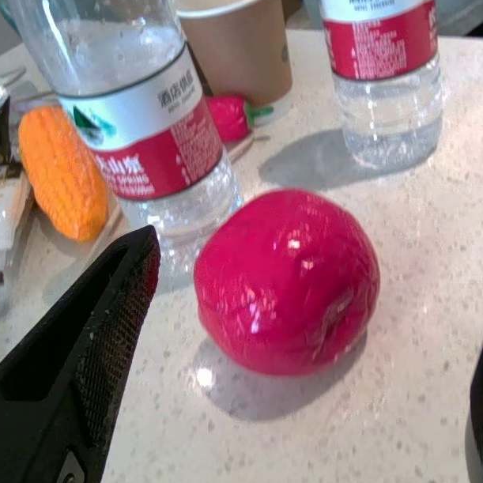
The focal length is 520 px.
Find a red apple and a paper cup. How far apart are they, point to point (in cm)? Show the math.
Red apple: pixel (284, 281), depth ≈ 19.5 cm
Paper cup: pixel (235, 42), depth ≈ 34.7 cm
Difference across the image ≈ 16.4 cm
Depth difference = 34.7 − 19.5 = 15.2 cm
Straight-line distance = √(difference across the image² + depth difference²) = √(16.4² + 15.2²) = 22.4 cm
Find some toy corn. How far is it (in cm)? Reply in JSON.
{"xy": [63, 172], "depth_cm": 33.4}
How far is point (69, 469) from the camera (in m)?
0.076
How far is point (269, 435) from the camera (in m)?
0.222
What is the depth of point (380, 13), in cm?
25.9
